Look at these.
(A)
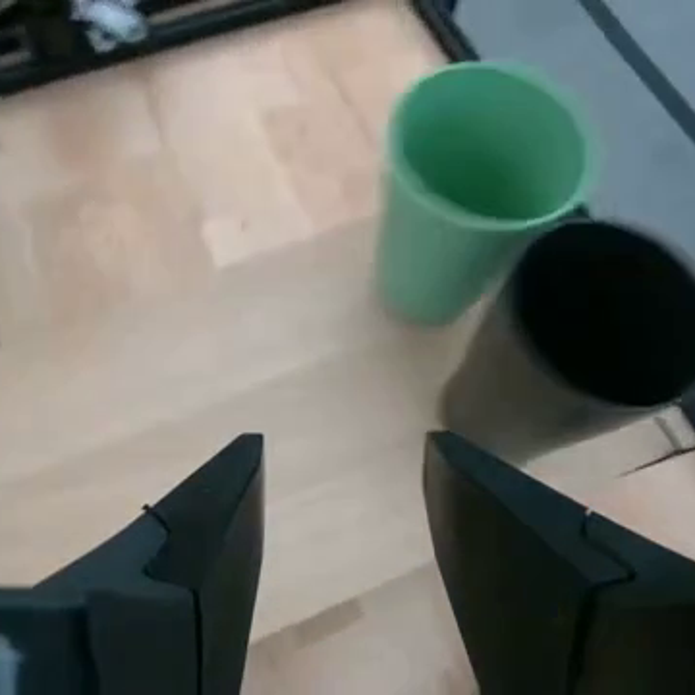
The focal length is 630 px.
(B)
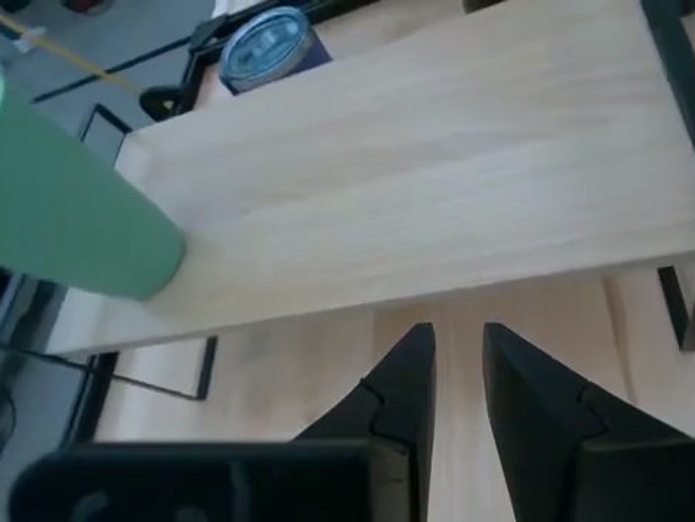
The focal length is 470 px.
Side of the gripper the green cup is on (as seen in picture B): left
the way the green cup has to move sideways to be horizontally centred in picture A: left.
